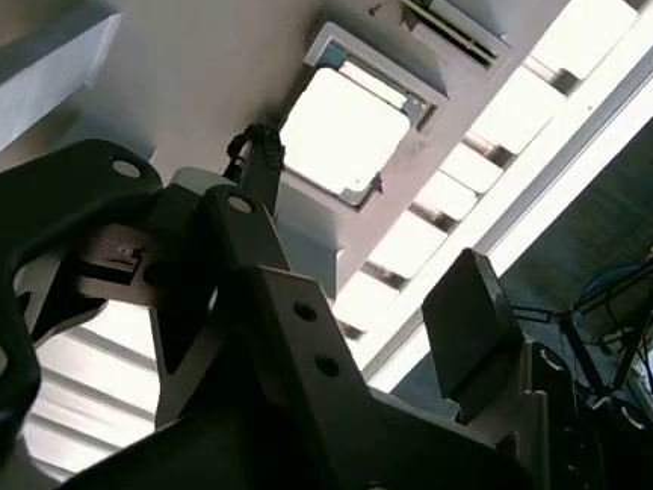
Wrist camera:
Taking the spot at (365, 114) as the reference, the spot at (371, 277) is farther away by seven centimetres.
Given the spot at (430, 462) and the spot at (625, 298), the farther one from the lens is the spot at (625, 298).
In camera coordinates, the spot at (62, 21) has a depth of twenty centimetres.
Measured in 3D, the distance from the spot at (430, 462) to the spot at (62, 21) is nineteen centimetres.
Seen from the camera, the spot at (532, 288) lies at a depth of one hundred thirty-three centimetres.
